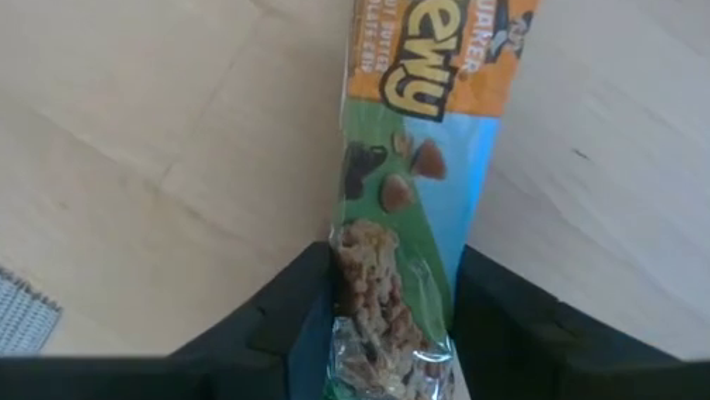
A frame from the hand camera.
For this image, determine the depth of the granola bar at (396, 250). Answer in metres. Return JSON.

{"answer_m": 0.083}

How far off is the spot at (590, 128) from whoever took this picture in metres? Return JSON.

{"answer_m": 0.094}

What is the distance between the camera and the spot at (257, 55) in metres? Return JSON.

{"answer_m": 0.087}

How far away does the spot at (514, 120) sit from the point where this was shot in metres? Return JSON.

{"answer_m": 0.092}

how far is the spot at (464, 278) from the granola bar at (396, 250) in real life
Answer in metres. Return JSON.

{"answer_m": 0.015}

